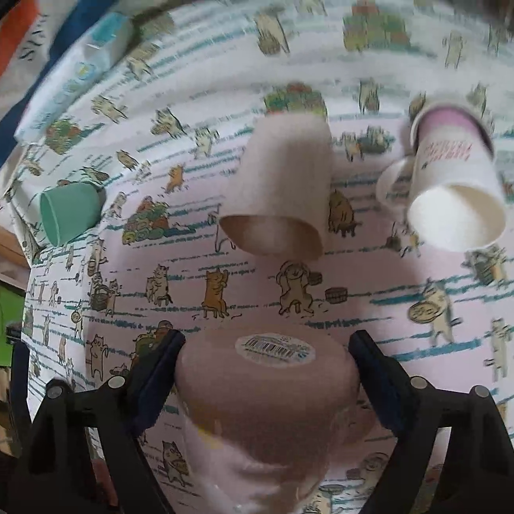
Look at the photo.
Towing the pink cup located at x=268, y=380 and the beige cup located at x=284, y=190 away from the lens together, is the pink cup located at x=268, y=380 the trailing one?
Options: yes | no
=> yes
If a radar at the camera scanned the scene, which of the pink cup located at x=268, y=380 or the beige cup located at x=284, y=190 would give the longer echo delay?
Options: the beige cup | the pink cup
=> the beige cup
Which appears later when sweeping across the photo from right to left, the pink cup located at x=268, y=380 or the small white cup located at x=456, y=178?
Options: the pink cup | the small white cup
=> the pink cup
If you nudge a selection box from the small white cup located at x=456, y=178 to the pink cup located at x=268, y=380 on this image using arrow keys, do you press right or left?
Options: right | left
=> left
